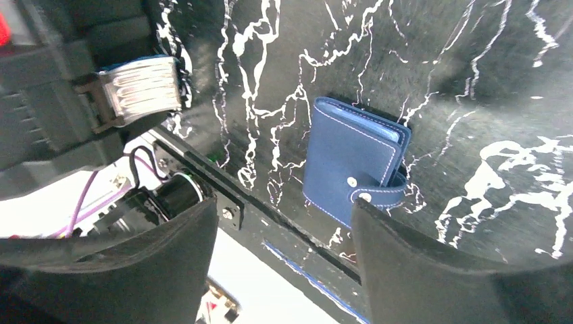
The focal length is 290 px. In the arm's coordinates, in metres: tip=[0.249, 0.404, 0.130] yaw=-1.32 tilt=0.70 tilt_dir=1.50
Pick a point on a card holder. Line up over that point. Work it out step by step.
Card holder: pixel (355, 153)
Spot straight below the gripper: (370, 122)
Error right in the picture ≈ -0.005 m
Error up in the picture ≈ -0.026 m
Picture right, in the arm's axes = (cos(yaw), sin(yaw)) = (cos(-1.32), sin(-1.32)) = (0.248, -0.969)
Picture up, in the arm's axes = (-sin(yaw), cos(yaw)) = (0.969, 0.248)
Move = error right × picture right + error up × picture up = -0.005 × (0.248, -0.969) + (-0.026) × (0.969, 0.248) = (-0.026, -0.002) m
Goal = tip + move = (0.249, 0.404) + (-0.026, -0.002) = (0.223, 0.402) m
Distance to move = √((-0.026)² + (-0.002)²) = 0.026 m
Already lined up (within 0.02 m)? 0.026 ≥ 0.02, so no
